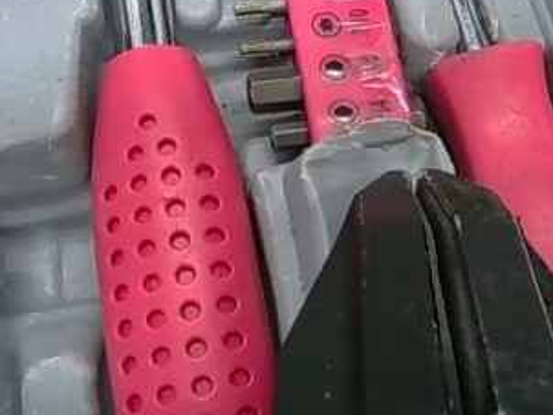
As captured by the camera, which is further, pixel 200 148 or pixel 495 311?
pixel 200 148

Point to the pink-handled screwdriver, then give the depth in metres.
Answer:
(509, 123), 0.098 metres

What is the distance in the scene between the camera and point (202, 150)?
0.328ft

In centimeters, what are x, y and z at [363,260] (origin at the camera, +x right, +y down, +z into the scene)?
(0.9, 0.5, 7.4)

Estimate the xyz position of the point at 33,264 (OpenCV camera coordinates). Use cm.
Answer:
(-3.3, 0.8, 10.4)

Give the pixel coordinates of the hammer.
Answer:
(160,231)

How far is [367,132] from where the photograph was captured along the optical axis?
9.9cm

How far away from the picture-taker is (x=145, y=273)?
9.6 centimetres

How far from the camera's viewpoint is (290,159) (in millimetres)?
106

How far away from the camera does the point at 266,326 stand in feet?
0.312

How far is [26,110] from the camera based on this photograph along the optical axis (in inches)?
3.93

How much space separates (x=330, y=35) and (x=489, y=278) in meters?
0.052

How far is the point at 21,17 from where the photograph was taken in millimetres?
105

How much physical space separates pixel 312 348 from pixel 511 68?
5.6 cm

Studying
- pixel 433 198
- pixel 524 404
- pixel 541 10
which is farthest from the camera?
pixel 541 10

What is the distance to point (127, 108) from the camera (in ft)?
0.331

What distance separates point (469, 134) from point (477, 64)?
11mm

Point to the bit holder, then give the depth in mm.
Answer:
(325, 13), 107 mm

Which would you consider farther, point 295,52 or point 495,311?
point 295,52
